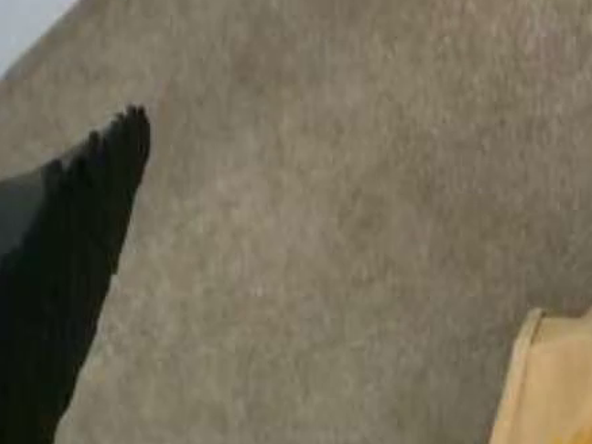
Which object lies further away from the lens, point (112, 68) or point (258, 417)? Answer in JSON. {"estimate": "point (112, 68)"}
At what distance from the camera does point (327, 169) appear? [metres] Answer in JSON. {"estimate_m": 0.369}
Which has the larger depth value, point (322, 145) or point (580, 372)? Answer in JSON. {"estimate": "point (322, 145)"}
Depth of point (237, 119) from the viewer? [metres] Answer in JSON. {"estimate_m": 0.396}
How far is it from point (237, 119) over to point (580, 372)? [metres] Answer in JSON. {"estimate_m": 0.226}
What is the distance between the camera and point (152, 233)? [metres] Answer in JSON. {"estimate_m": 0.407}
